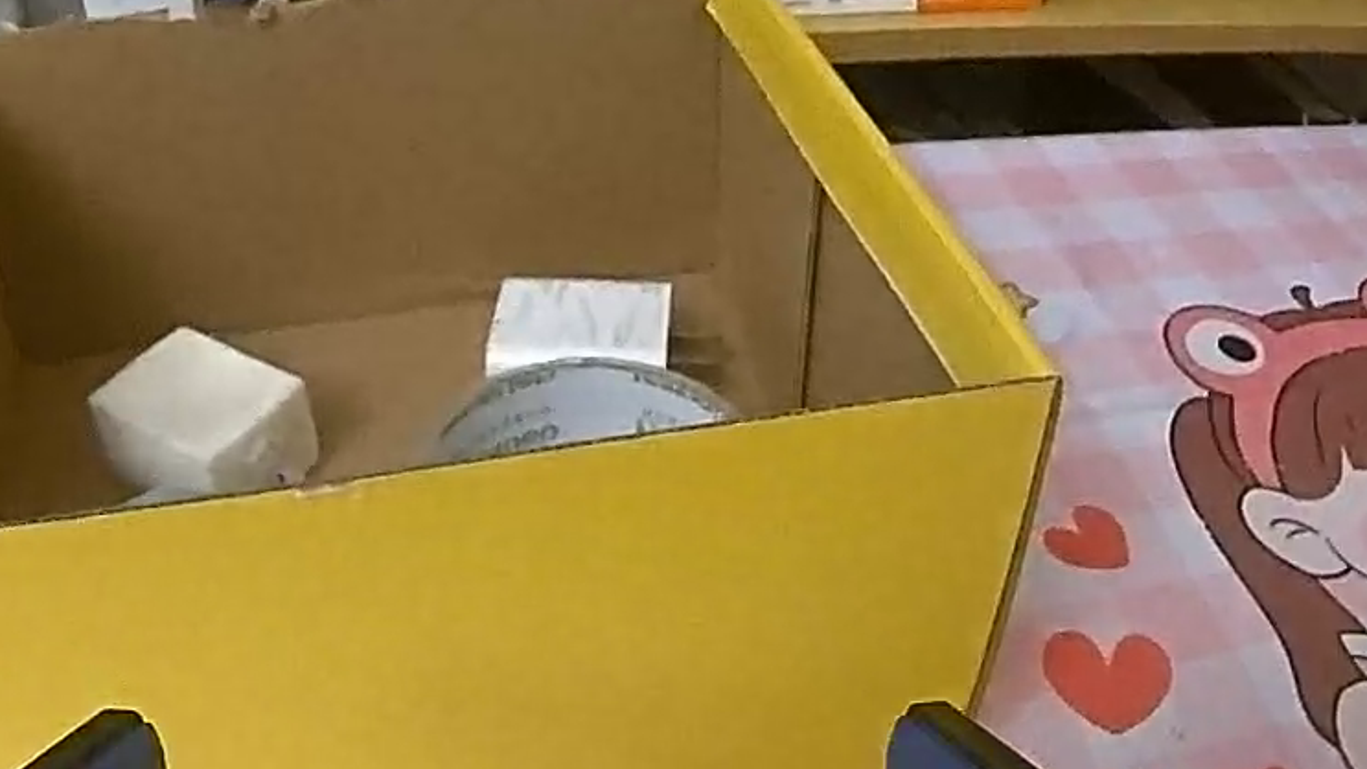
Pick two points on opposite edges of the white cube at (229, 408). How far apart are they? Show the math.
Actual span ≈ 6.1 cm
Endpoints: (93, 429), (310, 397)
Span in the image = sqrt((310 - 93)^2 + (429 - 397)^2) = 219 px
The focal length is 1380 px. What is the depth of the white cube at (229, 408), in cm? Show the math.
Depth = focal length * actual span / span in the image = 1380 * 6.1 / 219 = 38.4 cm
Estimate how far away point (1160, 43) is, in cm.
52.3
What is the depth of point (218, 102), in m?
0.39
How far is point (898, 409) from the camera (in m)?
0.22
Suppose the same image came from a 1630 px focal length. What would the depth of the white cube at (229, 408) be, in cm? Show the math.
Depth = focal length * actual span / span in the image = 1630 * 6.1 / 219 = 45.4 cm
